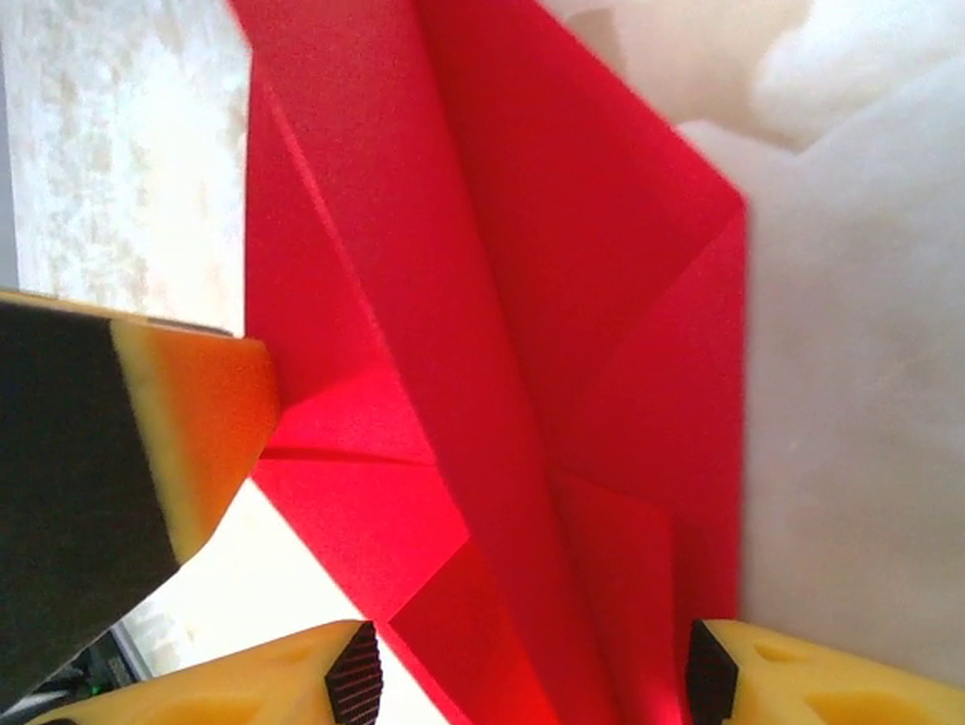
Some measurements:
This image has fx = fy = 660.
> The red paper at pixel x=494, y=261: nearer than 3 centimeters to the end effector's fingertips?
no
